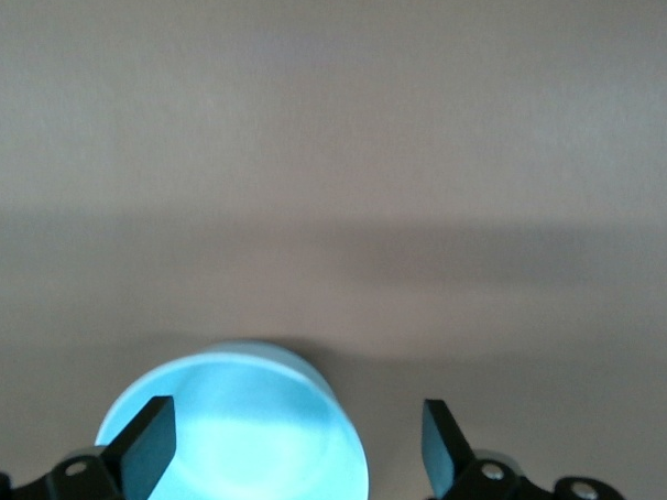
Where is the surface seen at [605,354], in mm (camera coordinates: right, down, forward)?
(140, 53, 217)

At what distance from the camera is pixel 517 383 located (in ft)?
0.722

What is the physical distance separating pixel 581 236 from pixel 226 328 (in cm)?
18.2

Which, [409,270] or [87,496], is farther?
[409,270]

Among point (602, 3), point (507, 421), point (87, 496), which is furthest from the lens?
point (507, 421)

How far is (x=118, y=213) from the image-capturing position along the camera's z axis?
20.5cm

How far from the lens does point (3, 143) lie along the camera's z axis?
199mm

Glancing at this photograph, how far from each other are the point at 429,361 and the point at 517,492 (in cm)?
12.0

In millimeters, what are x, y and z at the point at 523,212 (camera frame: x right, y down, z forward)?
(92, -18, 205)

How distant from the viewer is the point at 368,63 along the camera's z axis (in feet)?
0.636

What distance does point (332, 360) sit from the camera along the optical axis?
0.217m

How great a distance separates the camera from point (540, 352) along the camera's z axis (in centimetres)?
21.7

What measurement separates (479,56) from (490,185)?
5.9 centimetres

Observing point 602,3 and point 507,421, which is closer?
point 602,3

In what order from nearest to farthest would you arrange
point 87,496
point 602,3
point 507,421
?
point 87,496 → point 602,3 → point 507,421

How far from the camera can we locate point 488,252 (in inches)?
8.21

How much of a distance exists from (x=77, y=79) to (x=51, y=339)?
0.423ft

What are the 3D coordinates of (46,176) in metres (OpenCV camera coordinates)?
(-0.137, -0.035, 0.201)

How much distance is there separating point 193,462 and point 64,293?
4.36 inches

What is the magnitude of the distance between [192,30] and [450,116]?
124 millimetres

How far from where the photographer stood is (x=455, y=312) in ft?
0.700

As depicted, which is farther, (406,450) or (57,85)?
(406,450)

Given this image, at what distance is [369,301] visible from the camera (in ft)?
0.696
